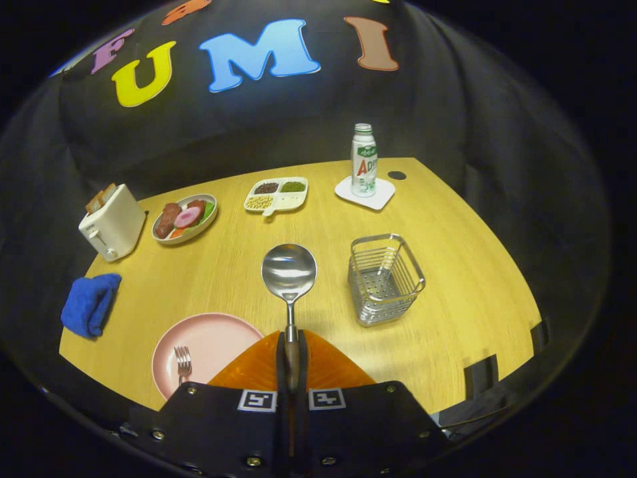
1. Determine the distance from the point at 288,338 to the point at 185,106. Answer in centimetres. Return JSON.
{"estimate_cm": 77}
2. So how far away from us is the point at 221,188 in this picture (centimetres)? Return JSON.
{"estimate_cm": 61}
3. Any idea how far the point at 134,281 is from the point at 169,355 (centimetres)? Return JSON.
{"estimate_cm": 24}
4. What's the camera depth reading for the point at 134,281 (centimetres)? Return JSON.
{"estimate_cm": 34}
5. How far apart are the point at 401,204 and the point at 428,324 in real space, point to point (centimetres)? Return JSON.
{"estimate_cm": 32}
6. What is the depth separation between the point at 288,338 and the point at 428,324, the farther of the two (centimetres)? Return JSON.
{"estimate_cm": 13}
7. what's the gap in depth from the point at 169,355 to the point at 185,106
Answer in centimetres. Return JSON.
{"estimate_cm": 25}
